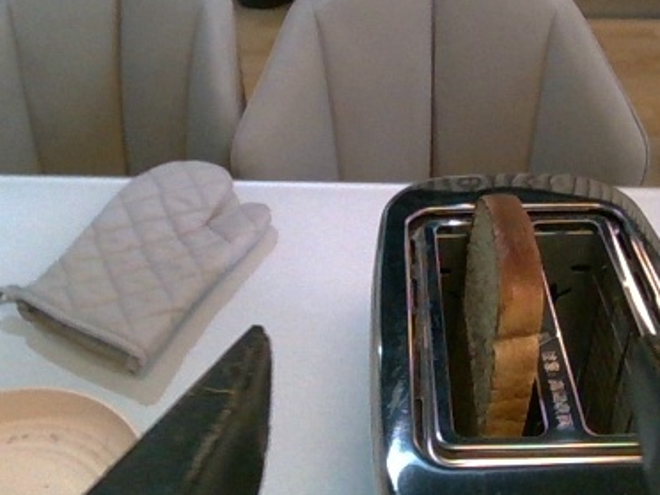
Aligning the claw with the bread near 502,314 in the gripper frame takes 1.5 inches right and 4.8 inches down.
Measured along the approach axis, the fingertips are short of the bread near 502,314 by 6.2 inches.
